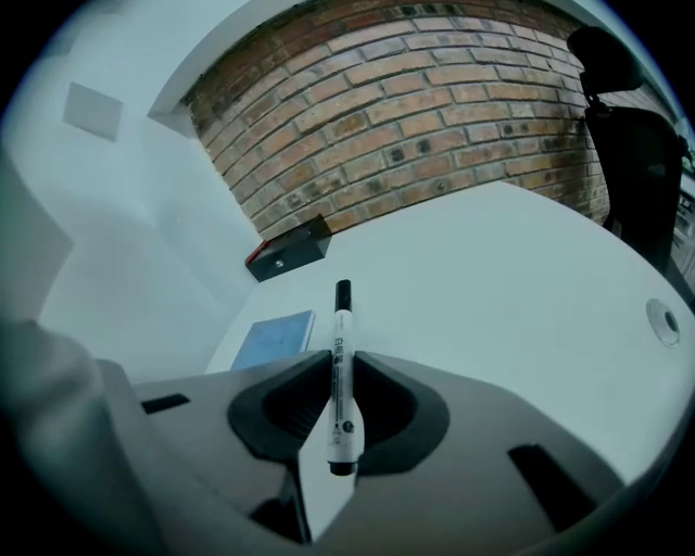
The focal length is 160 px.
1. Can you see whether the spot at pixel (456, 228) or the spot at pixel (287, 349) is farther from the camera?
spot at pixel (456, 228)
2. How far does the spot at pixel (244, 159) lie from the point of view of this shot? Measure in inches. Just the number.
15.6
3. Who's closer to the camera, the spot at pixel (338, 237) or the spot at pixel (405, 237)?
spot at pixel (405, 237)
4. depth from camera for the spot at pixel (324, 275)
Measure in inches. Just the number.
13.7
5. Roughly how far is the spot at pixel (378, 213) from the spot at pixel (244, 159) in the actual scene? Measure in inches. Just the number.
17.6
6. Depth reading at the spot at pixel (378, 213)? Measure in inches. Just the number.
18.6
